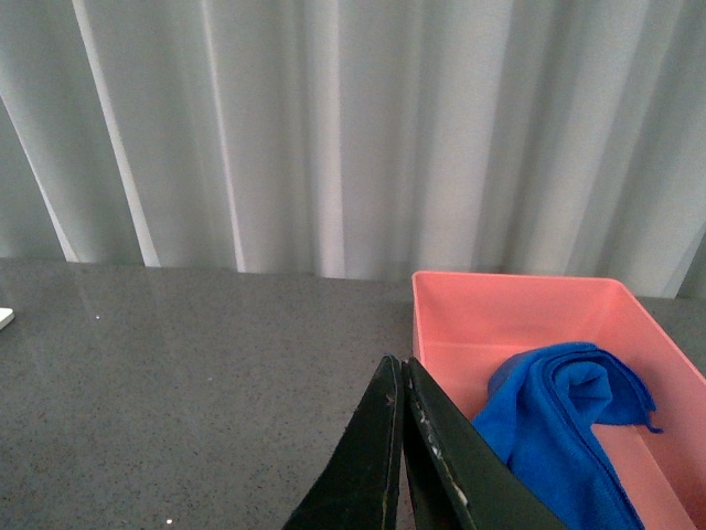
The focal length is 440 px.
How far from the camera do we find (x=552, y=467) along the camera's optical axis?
1.194ft

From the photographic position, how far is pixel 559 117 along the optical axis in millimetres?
560

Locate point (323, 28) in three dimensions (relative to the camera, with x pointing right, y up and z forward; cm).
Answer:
(-3.6, 29.1, 52.3)

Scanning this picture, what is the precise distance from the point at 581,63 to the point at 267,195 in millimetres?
450

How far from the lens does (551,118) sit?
57.1cm

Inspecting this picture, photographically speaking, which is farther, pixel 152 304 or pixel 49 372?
pixel 152 304

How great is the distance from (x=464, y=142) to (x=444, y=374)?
0.986ft

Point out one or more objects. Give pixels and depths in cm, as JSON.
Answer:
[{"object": "bin", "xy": [519, 304], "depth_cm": 53.3}, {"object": "counter", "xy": [189, 374], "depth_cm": 51.3}]

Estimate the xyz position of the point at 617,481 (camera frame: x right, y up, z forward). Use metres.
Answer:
(0.199, -0.160, 0.328)

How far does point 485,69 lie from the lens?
0.53m

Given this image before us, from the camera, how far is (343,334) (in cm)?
58.3

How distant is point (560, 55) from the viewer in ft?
1.74

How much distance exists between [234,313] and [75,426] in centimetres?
23.2

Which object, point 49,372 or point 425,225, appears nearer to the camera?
point 49,372

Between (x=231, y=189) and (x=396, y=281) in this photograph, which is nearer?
(x=231, y=189)

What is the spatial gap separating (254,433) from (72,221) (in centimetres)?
50.6

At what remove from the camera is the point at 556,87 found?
21.69 inches

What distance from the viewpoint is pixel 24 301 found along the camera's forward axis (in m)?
0.64
